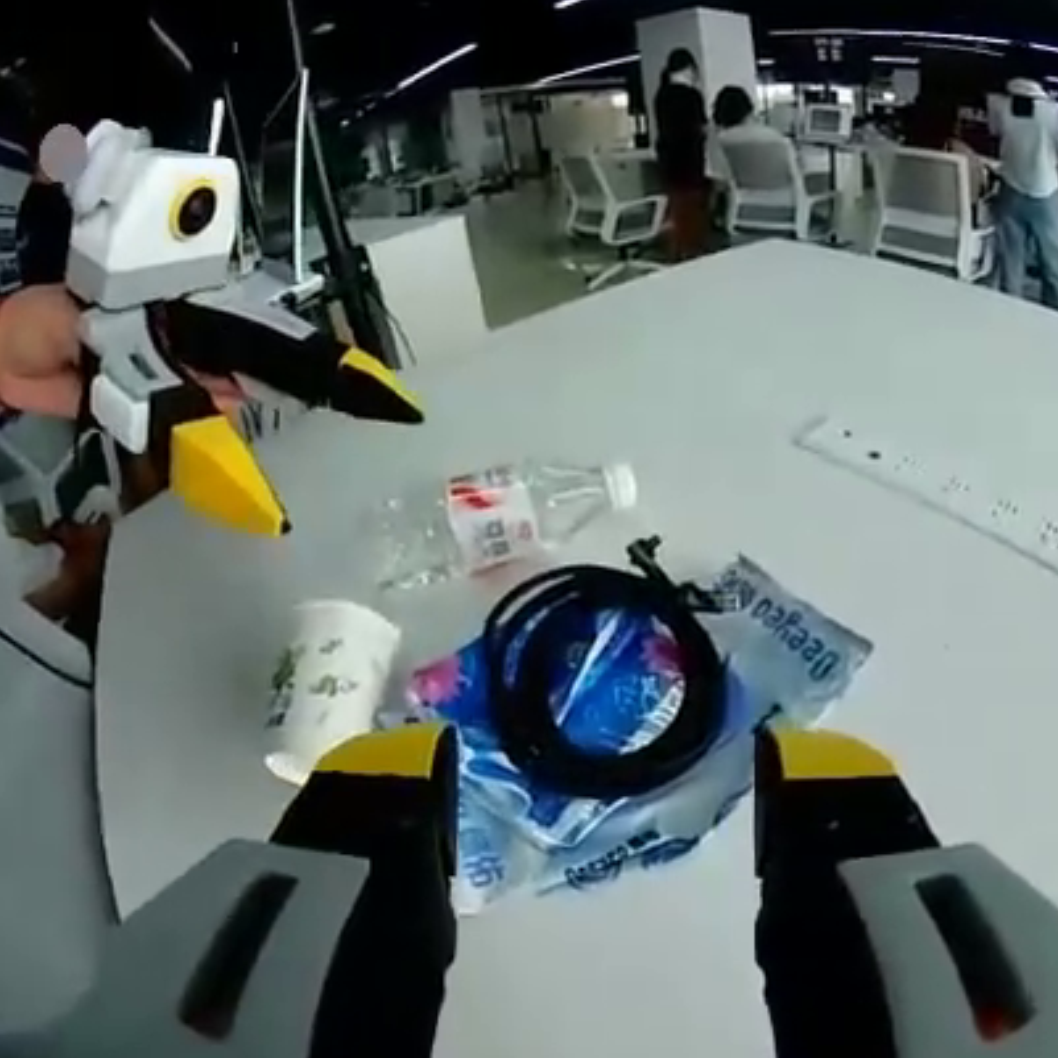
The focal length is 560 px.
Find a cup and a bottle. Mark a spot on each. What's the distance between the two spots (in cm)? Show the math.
Cup: at (339, 653), depth ≈ 23.1 cm
Bottle: at (486, 521), depth ≈ 31.9 cm
Gap in the image plane ≈ 8.0 cm
Depth gap = 31.9 - 23.1 = 8.8 cm
Distance = √(gap in the image plane² + depth gap²) = √(8.0² + 8.8²) = 11.9 cm
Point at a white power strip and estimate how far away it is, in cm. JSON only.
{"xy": [1043, 536], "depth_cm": 28.9}
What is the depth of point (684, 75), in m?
2.763
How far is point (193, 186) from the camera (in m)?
0.162
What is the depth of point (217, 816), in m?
0.206
